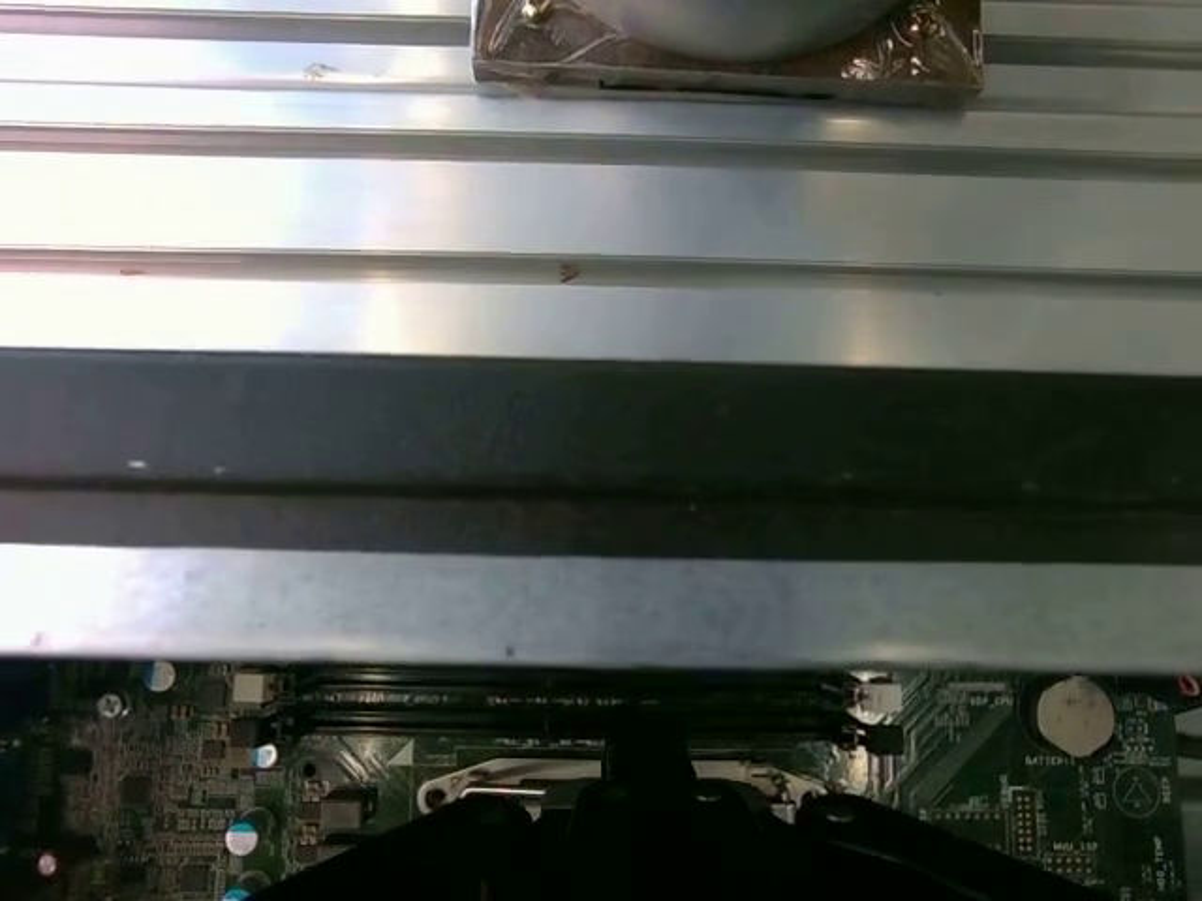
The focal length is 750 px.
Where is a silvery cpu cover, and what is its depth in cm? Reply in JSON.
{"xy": [887, 51], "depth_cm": 23.0}
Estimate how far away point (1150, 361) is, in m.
0.228
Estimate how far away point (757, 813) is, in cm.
10.9
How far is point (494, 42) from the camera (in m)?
0.228
